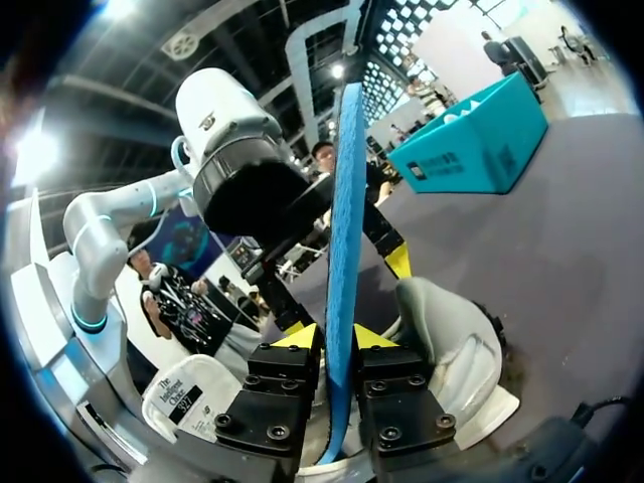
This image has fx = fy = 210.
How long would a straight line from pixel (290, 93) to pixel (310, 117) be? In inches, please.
The distance separating pixel (290, 93) and pixel (310, 117) is roughly 47.2 in.
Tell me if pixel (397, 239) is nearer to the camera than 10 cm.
nope
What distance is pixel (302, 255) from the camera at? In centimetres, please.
The camera sees pixel (302, 255) at a depth of 303.8 cm.
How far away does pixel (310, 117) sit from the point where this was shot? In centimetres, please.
The distance between the lens and pixel (310, 117) is 634.4 cm.
